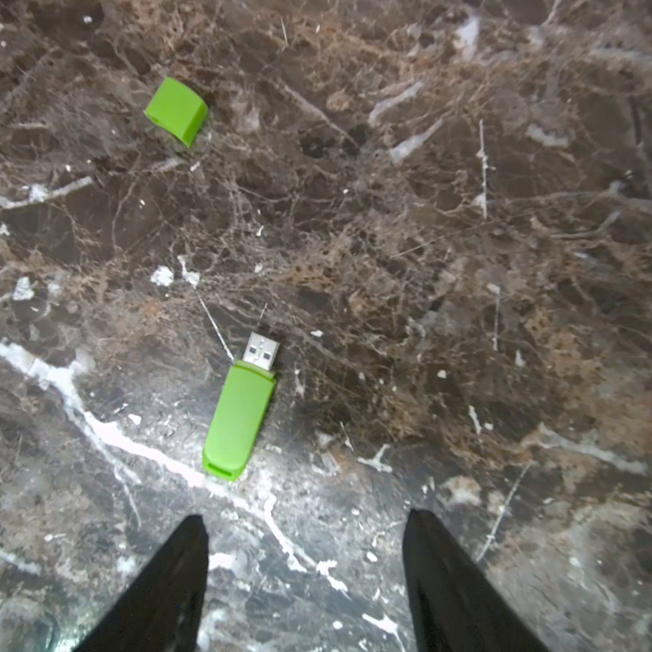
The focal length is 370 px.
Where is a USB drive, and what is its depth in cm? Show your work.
Position in the image: (239, 421)
Endpoints: (217, 475), (266, 337)
Span in the image = sqrt((266 - 217)^2 + (475 - 337)^2) = 146 px
Real span ≈ 5.5 cm
Depth = focal length * real span / span in the image = 370 * 5.5 / 146 = 13.9 cm
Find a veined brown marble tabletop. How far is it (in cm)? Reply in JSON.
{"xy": [521, 226], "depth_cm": 14.0}
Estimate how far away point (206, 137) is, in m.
0.15
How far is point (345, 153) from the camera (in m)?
0.14
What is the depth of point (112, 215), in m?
0.15
